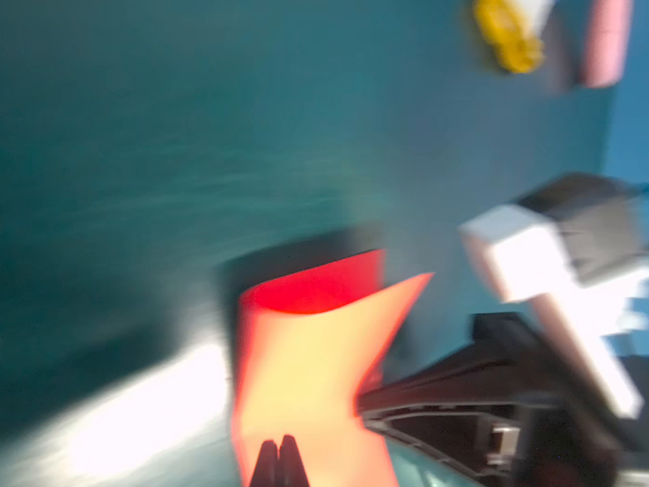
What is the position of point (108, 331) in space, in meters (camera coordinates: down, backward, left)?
(0.027, -0.089, 0.070)

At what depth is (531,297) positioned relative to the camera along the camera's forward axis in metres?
0.136

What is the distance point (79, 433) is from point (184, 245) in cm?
6.6

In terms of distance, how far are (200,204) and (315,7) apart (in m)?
0.089

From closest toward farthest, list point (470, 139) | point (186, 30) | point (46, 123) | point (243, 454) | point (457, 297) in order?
point (46, 123)
point (186, 30)
point (243, 454)
point (470, 139)
point (457, 297)

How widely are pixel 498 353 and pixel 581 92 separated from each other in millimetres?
327

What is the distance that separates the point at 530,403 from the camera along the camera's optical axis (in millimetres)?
146

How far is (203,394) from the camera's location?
115mm

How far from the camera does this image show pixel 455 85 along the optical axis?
0.691ft

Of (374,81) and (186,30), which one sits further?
(374,81)

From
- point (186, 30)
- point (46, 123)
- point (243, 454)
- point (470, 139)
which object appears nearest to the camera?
point (46, 123)

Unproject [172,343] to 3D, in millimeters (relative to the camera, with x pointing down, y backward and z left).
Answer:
(34, -104, 56)

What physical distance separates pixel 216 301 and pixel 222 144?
55mm

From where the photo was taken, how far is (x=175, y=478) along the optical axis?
0.110m

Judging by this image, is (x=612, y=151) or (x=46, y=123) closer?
(x=46, y=123)

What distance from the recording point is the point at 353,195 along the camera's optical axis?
6.34 inches

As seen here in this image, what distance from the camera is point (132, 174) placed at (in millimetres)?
91

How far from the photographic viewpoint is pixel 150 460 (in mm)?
102

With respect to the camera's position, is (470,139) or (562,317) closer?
(562,317)

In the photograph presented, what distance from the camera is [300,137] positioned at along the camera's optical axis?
134 mm

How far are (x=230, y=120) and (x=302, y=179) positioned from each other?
3.9 centimetres

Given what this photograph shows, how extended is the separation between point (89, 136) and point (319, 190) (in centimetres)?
9.0

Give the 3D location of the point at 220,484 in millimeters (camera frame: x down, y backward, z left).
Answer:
(99, -125, 46)
